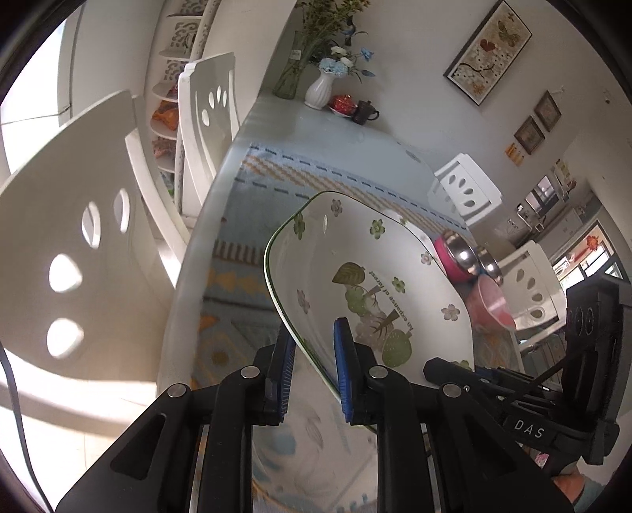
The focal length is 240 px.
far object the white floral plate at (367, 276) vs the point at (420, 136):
point at (420, 136)
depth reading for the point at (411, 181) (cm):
72
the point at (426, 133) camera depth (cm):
100
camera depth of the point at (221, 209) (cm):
34
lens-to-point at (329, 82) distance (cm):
73
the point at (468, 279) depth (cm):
42
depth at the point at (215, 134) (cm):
52
